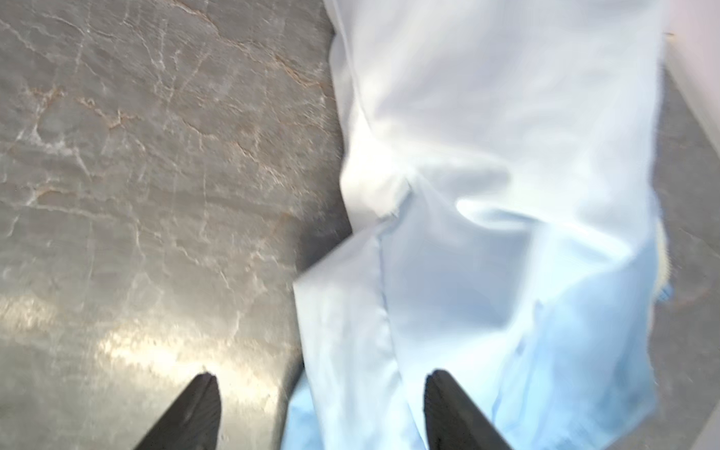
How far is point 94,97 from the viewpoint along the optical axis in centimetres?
16.3

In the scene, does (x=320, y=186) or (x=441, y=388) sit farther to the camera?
(x=320, y=186)

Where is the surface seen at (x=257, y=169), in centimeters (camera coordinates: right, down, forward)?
(-6.6, -3.4, 21.2)

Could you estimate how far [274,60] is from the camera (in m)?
0.199

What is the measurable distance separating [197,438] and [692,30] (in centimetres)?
49.1

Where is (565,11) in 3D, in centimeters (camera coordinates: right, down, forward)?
(7.7, -7.7, 13.9)

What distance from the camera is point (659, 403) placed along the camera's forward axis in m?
0.542

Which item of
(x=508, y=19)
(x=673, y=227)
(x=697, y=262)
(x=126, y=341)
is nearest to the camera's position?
(x=508, y=19)

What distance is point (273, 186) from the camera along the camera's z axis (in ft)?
0.721

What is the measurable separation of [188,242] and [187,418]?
0.154 metres

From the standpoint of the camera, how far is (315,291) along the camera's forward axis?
0.207 m

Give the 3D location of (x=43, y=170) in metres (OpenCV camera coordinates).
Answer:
(-0.168, -0.027, 0.162)

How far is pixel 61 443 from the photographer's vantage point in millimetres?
204

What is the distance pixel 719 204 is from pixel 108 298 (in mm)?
640

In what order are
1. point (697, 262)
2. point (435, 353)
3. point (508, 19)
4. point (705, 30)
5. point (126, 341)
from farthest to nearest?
point (697, 262)
point (705, 30)
point (126, 341)
point (435, 353)
point (508, 19)

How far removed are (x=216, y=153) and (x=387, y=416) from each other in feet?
0.554

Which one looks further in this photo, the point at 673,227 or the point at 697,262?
the point at 697,262

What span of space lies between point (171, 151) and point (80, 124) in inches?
1.83

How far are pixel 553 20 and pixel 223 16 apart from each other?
16.0 cm

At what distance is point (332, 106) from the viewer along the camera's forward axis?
223 mm

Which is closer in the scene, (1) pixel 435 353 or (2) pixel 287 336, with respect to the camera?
(1) pixel 435 353

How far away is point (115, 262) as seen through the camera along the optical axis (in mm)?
190

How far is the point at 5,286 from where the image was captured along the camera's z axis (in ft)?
0.552
